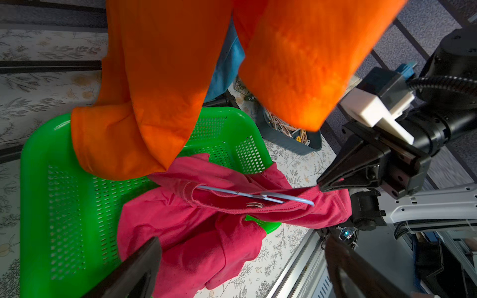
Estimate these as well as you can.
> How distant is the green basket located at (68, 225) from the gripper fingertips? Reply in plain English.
My estimate: 27.0 cm.
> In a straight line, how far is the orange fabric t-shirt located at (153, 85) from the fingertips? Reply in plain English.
Around 15.7 cm, I'd say.
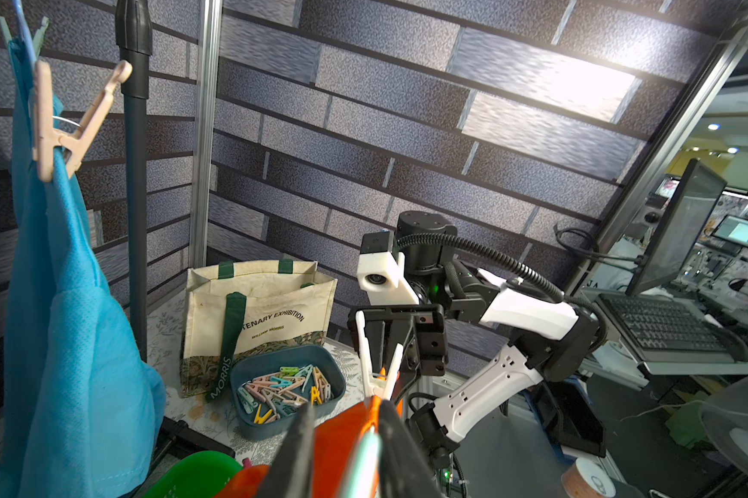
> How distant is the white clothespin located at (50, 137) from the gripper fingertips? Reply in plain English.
My estimate: 20.2 cm.
